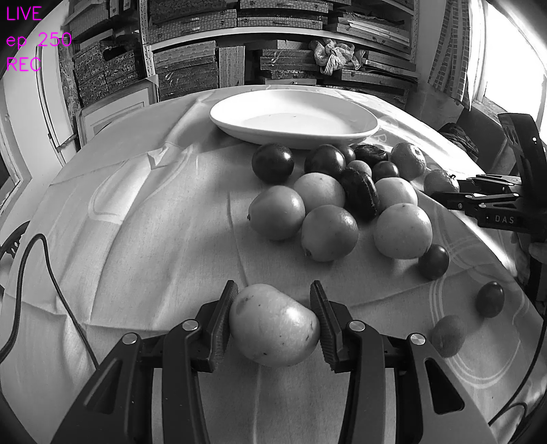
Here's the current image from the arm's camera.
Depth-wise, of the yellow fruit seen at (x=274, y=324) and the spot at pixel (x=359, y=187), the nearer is the yellow fruit seen at (x=274, y=324).
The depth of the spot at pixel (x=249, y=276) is 0.137 m.
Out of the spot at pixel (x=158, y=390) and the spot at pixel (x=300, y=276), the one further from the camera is the spot at pixel (x=300, y=276).
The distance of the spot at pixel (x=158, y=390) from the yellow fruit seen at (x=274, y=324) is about 0.088 m.
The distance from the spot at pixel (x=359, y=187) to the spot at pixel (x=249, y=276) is 0.104 m.
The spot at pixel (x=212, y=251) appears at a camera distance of 0.149 m.
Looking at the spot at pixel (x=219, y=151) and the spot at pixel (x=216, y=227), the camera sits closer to the spot at pixel (x=216, y=227).
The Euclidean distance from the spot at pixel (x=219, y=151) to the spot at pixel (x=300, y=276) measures 0.176 m.
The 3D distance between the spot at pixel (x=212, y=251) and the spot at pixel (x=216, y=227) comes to 0.023 m.
